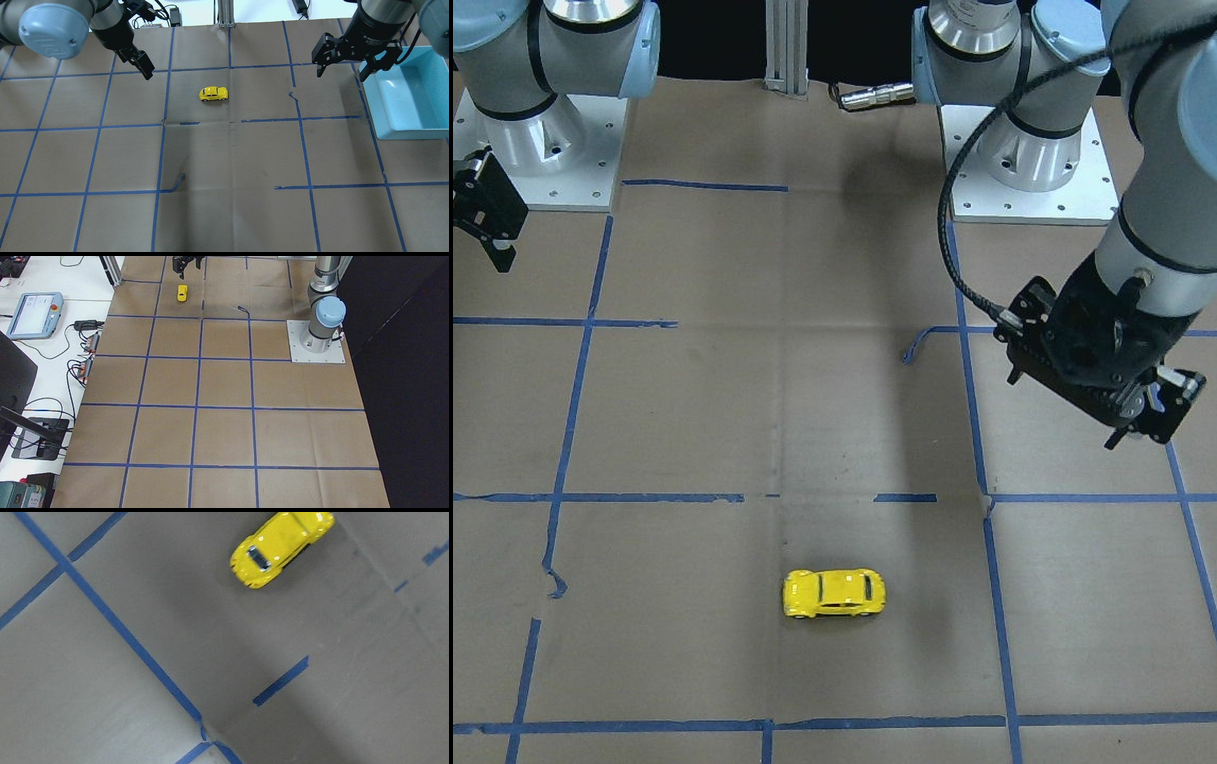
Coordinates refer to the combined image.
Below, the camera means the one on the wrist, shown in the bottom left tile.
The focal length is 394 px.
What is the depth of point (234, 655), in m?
0.419
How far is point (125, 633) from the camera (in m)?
0.416
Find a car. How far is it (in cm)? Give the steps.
Location: (283, 538)
Opposite edges: (265, 523), (296, 555)
Size in pixels = sqrt((296 - 265)^2 + (555 - 523)^2) = 45 px
Real size: about 4.4 cm
Depth = focal length * real size / size in pixels = 394 * 4.4 / 45 = 38.5 cm
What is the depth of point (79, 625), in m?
0.416
